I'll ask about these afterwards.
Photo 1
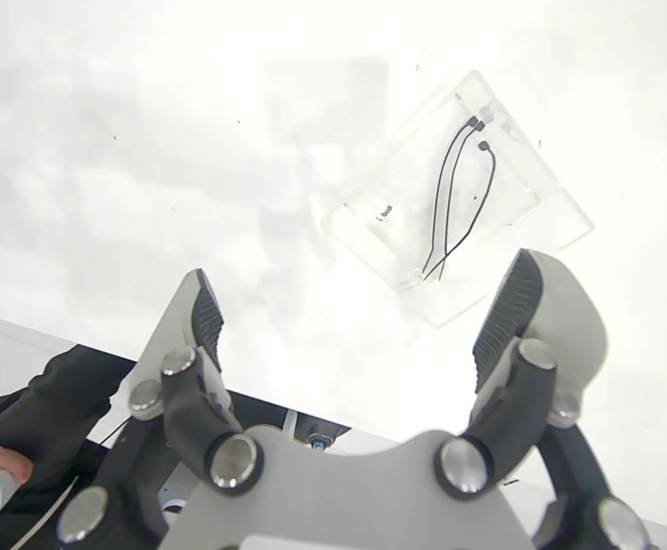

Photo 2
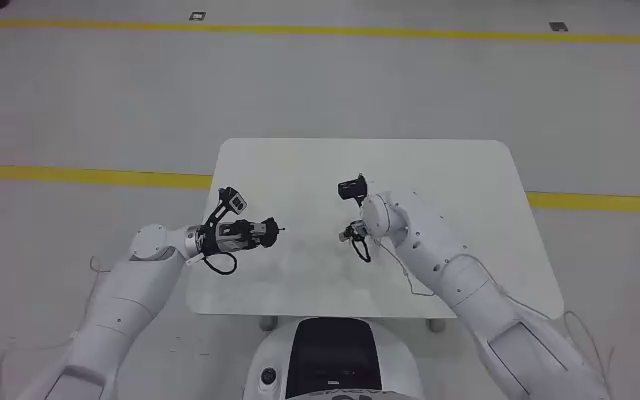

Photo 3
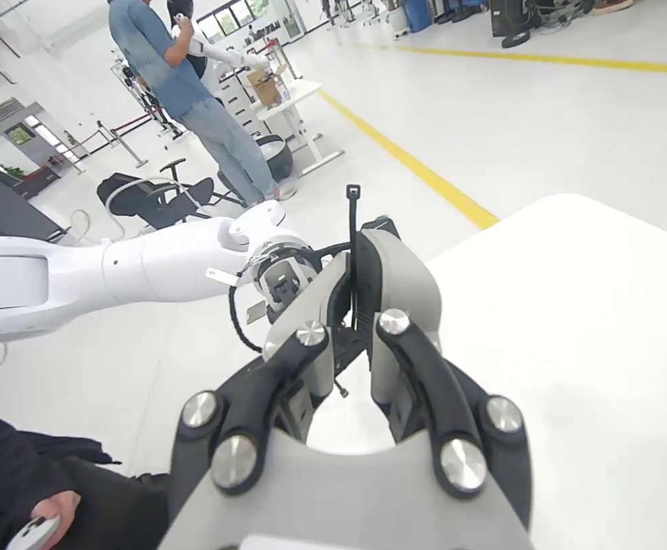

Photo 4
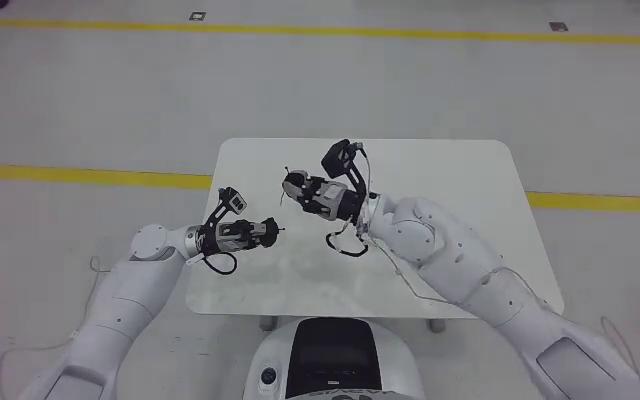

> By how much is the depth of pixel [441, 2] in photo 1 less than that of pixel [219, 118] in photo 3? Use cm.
188.9 centimeters
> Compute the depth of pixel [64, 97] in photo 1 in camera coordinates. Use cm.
17.3 centimeters
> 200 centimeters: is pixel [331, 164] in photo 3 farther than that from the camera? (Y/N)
Y
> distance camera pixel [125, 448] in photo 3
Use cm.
151.4 centimeters
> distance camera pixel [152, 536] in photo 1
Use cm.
6.7 centimeters
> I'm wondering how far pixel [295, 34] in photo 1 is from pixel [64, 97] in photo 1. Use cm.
13.9 centimeters
